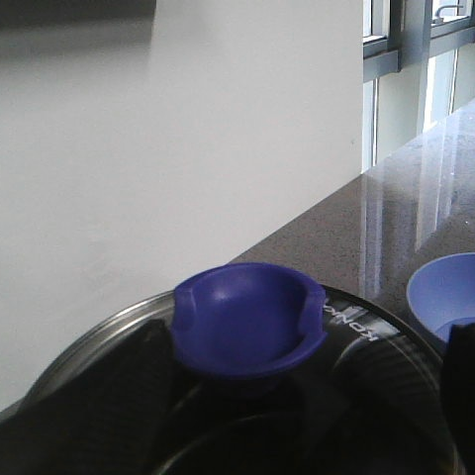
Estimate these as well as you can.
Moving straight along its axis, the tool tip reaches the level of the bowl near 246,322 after 5.9 cm.
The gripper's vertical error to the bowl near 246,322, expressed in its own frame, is 2.8 cm down.
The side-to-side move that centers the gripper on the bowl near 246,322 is 2.2 cm left.
